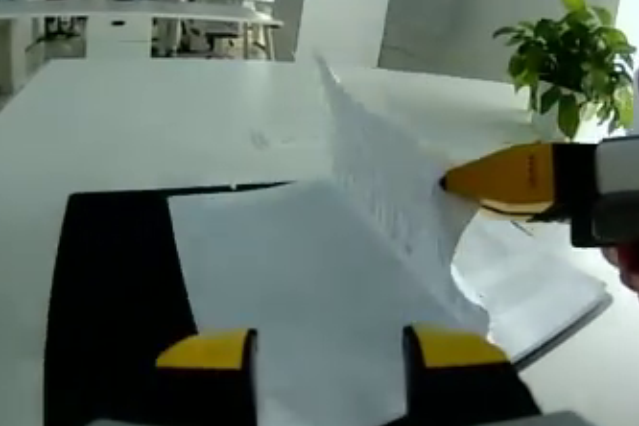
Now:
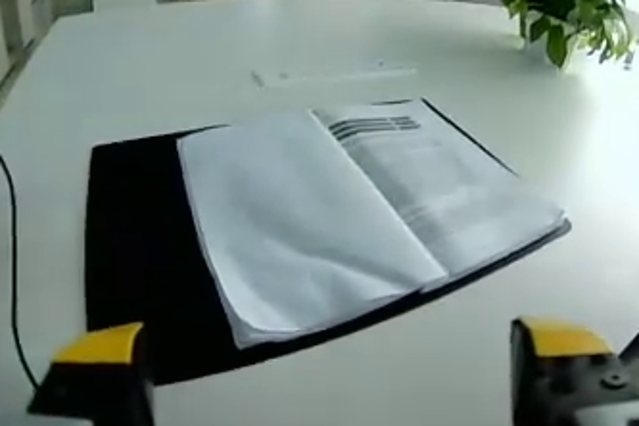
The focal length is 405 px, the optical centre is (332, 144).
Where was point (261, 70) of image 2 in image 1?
[262, 131]
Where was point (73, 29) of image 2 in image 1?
[63, 71]
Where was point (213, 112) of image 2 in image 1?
[208, 170]
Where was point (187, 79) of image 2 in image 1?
[180, 134]
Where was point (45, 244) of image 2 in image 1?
[0, 298]
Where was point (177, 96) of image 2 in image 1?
[168, 151]
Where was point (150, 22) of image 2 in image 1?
[142, 71]
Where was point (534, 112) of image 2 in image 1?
hidden
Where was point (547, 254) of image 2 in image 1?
[591, 329]
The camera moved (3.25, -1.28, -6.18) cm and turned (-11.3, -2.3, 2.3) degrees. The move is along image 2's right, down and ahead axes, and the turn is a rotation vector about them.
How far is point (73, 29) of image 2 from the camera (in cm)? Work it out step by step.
Same point in image 1: (63, 71)
Lens distortion: too large to triangulate
Depth by eye ≈ 82.1 cm
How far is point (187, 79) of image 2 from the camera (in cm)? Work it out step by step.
Same point in image 1: (180, 134)
Lens distortion: too large to triangulate
Depth by eye ≈ 62.4 cm
